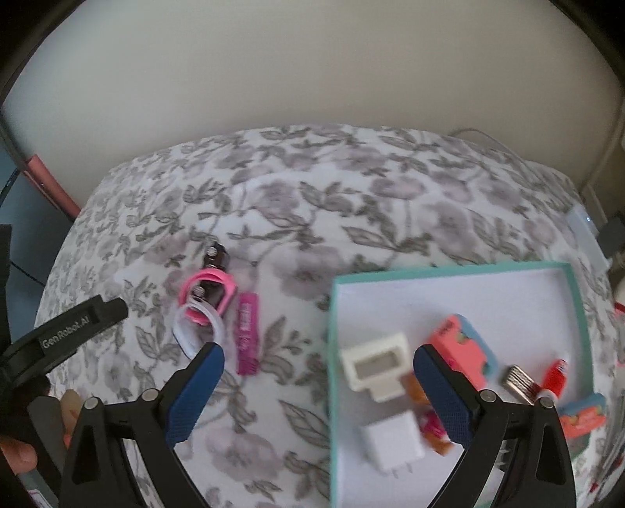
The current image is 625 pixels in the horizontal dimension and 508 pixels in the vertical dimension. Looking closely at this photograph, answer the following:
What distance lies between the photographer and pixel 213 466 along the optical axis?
0.16m

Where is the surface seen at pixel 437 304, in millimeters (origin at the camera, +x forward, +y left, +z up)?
(203, -112, -27)

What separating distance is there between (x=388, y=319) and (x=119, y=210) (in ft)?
1.82

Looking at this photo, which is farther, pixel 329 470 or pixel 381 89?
pixel 381 89

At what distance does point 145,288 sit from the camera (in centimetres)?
26.7

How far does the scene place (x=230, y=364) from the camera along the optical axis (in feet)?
0.69

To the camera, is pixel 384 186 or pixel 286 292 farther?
pixel 384 186

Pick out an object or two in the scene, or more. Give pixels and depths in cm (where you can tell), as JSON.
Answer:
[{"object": "floral blanket", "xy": [352, 218], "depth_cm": 26.2}, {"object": "pink band", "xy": [206, 296]}, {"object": "white charger", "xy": [391, 441], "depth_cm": 13.8}, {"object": "teal box", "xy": [579, 313]}]

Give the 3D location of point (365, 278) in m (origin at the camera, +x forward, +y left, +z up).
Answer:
(0.202, -0.042, -0.002)

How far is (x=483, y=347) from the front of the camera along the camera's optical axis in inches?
6.49

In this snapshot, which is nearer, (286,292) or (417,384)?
(417,384)

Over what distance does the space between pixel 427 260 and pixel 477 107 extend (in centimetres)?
32.2

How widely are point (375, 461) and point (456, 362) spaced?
10.0cm

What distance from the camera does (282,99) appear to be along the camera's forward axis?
1.156ft

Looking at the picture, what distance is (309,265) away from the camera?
23.6cm

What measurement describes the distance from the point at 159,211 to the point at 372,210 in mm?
342

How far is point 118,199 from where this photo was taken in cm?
40.1

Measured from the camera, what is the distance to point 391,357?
0.550 ft
